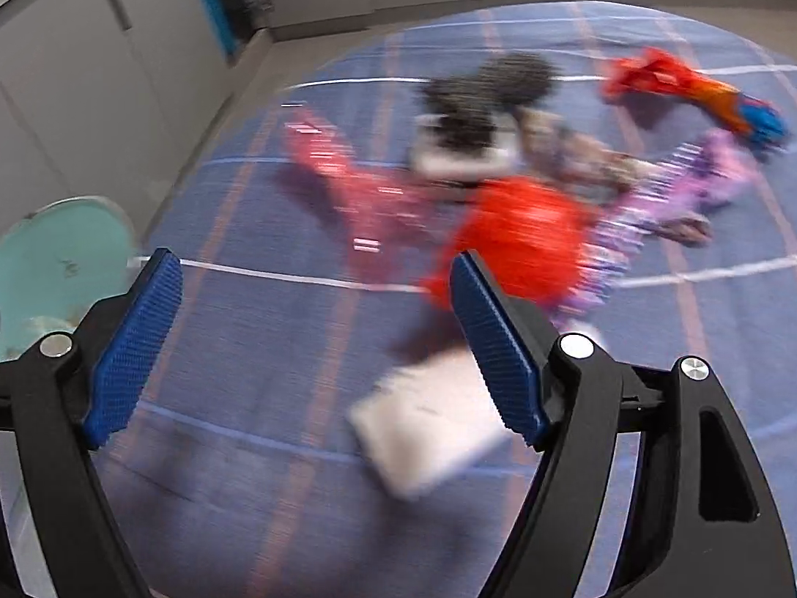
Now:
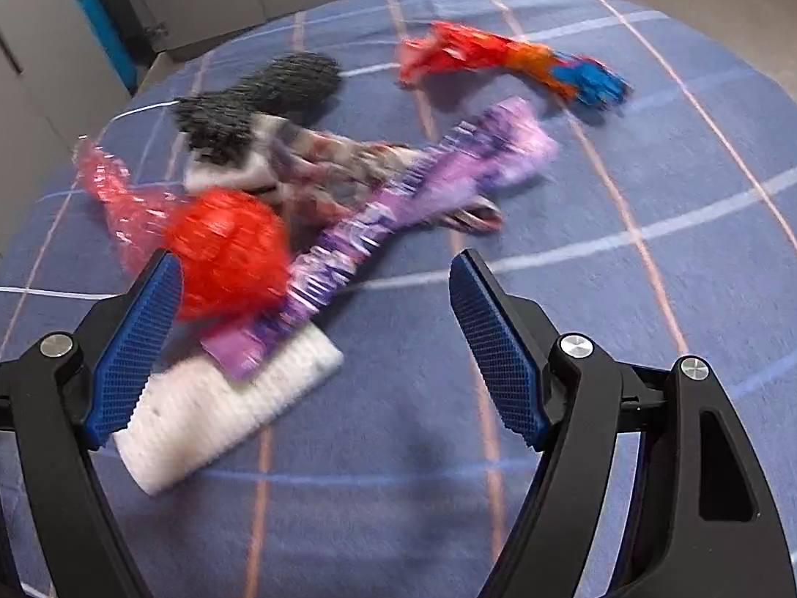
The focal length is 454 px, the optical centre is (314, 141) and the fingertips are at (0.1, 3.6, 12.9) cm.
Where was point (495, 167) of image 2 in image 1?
[706, 187]
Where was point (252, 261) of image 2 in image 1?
[568, 253]
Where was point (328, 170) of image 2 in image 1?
[589, 171]
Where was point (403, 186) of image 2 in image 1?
[656, 195]
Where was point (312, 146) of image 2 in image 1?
[574, 146]
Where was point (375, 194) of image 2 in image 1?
[624, 199]
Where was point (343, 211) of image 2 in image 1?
[596, 211]
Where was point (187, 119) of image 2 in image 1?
[438, 102]
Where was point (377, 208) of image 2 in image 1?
[637, 212]
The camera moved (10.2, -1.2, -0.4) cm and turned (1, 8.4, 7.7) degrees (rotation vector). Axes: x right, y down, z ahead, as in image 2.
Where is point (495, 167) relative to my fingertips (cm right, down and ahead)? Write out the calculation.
Same point in image 1: (706, 187)
Lens distortion: too large to triangulate
Depth: about 21.3 cm
Right of the camera: about 9.0 cm
Down from the camera: about 1.3 cm
Offset = (right, down, depth) - fingertips = (9.0, 1.3, 21.3) - (0.1, 3.6, 12.9) = (8.9, -2.3, 8.4) cm
Is that point where the fingertips would close? no
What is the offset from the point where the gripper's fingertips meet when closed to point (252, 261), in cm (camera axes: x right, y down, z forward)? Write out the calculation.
Same point in image 1: (568, 253)
Lens distortion: too large to triangulate
Depth: about 16.7 cm
Right of the camera = (x - centre x) * depth / focal length = (252 - 314) * 16.7 / 454 = -2.3 cm
Down from the camera = (y - centre y) * depth / focal length = (261 - 141) * 16.7 / 454 = 4.4 cm
Offset = (right, down, depth) - fingertips = (-2.3, 4.4, 16.7) - (0.1, 3.6, 12.9) = (-2.4, 0.8, 3.8) cm
Is that point where the fingertips would close? no
